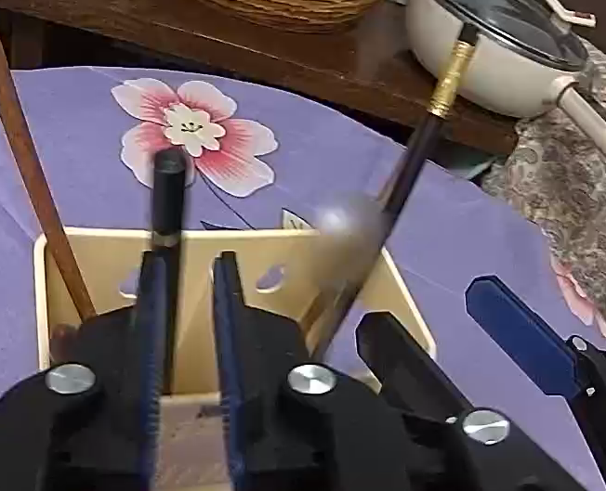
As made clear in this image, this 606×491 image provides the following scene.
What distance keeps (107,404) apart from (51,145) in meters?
0.397

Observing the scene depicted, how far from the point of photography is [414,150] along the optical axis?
0.789 ft

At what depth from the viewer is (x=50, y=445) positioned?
66 mm

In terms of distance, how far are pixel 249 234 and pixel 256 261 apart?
1.6 centimetres

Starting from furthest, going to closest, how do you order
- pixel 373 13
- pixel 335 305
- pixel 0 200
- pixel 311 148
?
pixel 373 13, pixel 311 148, pixel 0 200, pixel 335 305

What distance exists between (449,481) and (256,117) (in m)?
0.518

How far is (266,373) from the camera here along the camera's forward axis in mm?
91

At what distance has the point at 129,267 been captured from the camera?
216 mm

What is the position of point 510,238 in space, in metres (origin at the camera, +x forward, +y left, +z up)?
(0.544, -0.206, 0.000)

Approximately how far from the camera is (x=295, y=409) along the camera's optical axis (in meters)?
0.082

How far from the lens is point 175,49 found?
0.658 metres

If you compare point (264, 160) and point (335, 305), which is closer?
point (335, 305)

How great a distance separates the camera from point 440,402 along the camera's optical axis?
14.7 centimetres

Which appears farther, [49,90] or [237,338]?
[49,90]

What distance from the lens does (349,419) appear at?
0.079 meters

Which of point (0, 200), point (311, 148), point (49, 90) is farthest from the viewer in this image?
point (311, 148)

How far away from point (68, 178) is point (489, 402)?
0.364m

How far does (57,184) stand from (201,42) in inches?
12.95

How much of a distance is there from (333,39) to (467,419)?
0.749 m

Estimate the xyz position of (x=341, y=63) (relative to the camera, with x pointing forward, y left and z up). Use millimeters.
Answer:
(712, -54, 231)

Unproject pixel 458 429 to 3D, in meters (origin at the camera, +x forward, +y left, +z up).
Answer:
(0.078, -0.023, -0.027)

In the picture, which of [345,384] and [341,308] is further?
[341,308]

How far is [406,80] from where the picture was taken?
29.49 inches
